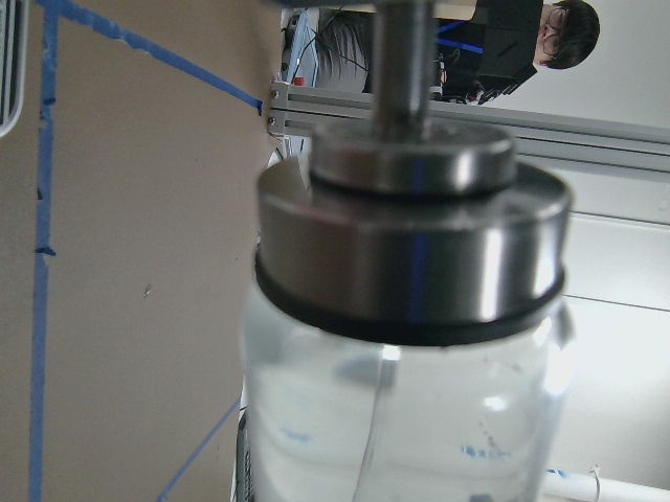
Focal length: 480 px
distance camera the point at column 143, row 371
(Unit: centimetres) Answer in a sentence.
The point at column 143, row 371 sits 39.8 cm from the camera.
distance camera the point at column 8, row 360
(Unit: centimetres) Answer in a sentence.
The point at column 8, row 360 sits 25.0 cm from the camera.
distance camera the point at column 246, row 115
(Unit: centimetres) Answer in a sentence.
The point at column 246, row 115 sits 54.6 cm from the camera.
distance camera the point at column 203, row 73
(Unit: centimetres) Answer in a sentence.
The point at column 203, row 73 sits 42.4 cm from the camera.
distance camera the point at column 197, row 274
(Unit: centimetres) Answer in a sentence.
The point at column 197, row 274 sits 47.6 cm from the camera.
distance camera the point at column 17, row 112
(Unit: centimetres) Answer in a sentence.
The point at column 17, row 112 sits 20.6 cm from the camera.
